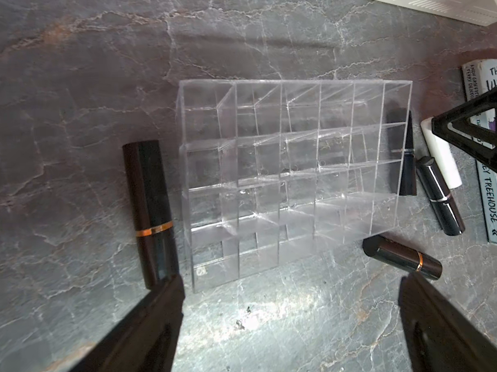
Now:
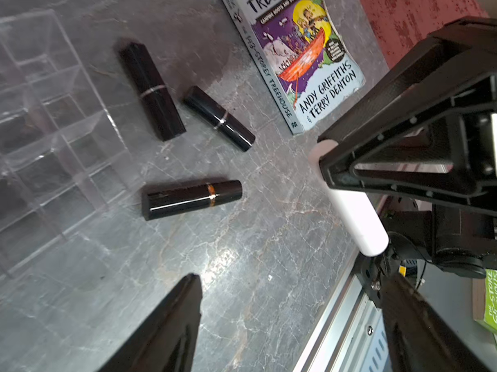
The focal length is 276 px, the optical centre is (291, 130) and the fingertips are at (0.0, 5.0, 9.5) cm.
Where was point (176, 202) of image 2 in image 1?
[393, 251]
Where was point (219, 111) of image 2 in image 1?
[444, 188]
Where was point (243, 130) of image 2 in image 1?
[457, 215]
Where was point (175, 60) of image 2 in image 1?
[418, 129]
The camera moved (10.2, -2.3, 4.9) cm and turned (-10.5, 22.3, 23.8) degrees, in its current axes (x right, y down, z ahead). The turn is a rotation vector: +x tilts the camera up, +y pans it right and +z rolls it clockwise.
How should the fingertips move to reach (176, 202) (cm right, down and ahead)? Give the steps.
Same point in image 1: (393, 251)
Lens distortion: small
Corrected for the turn = (393, 251) rotated by (10.5, -22.3, -23.8) degrees = (307, 165)
Parallax in x = 307 - 176 = 131 px
Pixels from centre = 307 - 291 = 16 px
Depth = (focal length * move right - pixels from centre * move ahead) / parallax = (276 * 10.2 - 16 * 4.9) / 131 = (2815.2 - 78.4) / 131 = 2736.8 / 131 = 20.9 cm
Right of the camera: about -8.7 cm
Down from the camera: about 5.1 cm
From the fingertips = (right, down, depth) - fingertips = (-8.7, 5.1, 20.9) - (0.0, 5.0, 9.5) = (-8.7, 0.1, 11.4) cm
If I closed now, would that point be between the fingertips? no
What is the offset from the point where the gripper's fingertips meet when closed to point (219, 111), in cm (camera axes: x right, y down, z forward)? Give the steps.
Same point in image 1: (444, 188)
Lens distortion: small
Corrected for the turn = (444, 188) rotated by (10.5, -22.3, -23.8) degrees = (324, 96)
Parallax in x = 324 - 219 = 105 px
Pixels from centre = 324 - 291 = 33 px
Depth = (focal length * move right - pixels from centre * move ahead) / parallax = (276 * 10.2 - 33 * 4.9) / 105 = (2815.2 - 161.7) / 105 = 2653.5 / 105 = 25.3 cm
Right of the camera = (x - centre x) * depth / focal length = (219 - 291) * 25.3 / 276 = -6.6 cm
Down from the camera = (y - centre y) * depth / focal length = (111 - 130) * 25.3 / 276 = -1.7 cm
From the fingertips = (right, down, depth) - fingertips = (-6.6, -1.7, 25.3) - (0.0, 5.0, 9.5) = (-6.6, -6.7, 15.8) cm
If I closed now, would that point be between the fingertips? no
